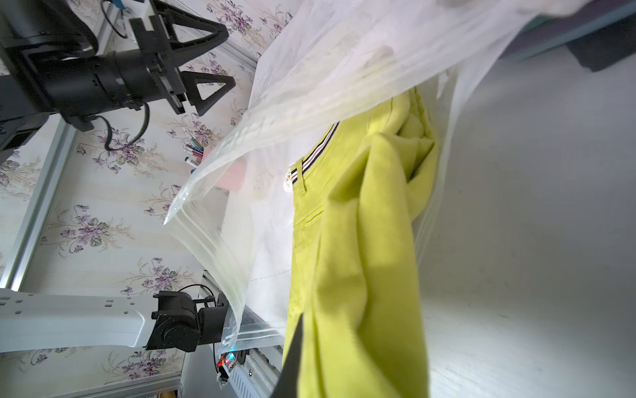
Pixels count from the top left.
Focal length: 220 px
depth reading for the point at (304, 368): 6.6 cm
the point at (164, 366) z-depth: 65.8 cm
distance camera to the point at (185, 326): 39.1 cm
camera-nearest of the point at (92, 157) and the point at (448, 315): The point at (448, 315)
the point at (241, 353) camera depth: 40.3 cm
